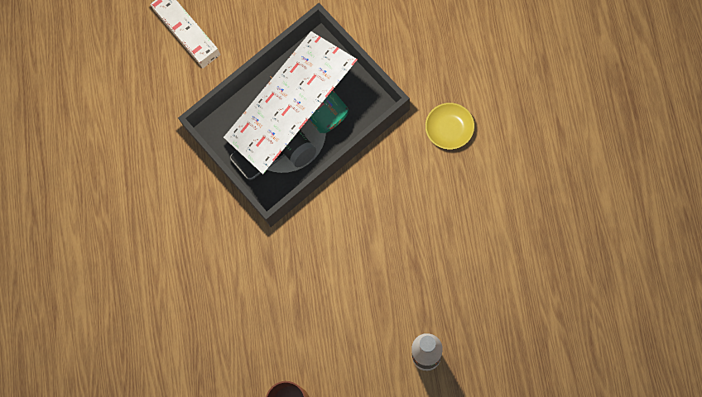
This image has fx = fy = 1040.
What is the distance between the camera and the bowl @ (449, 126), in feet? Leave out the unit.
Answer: 7.5
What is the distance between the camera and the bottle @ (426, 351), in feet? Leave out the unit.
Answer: 6.3
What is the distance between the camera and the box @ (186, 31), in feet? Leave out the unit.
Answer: 7.6
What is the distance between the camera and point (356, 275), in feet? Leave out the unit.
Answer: 7.2
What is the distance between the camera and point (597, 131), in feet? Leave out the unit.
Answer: 7.4
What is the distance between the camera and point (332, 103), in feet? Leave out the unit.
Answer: 7.2
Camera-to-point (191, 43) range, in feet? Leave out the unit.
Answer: 7.6
